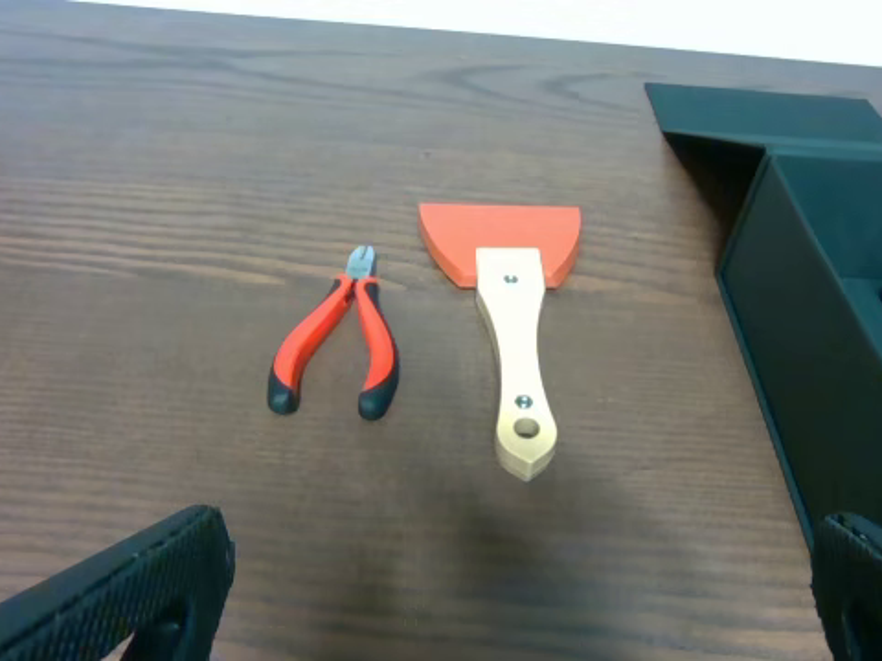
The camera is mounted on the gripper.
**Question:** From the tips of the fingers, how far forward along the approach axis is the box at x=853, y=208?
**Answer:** About 9 inches.

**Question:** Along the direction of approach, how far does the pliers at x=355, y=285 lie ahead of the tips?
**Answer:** About 8 inches.

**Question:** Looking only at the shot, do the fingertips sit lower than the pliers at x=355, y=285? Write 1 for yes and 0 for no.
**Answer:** 1.

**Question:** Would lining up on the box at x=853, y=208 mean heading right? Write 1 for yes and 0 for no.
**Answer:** 1

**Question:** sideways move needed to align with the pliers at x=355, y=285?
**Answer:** 3 inches to the left.

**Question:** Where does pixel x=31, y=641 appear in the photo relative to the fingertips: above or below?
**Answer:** Below.

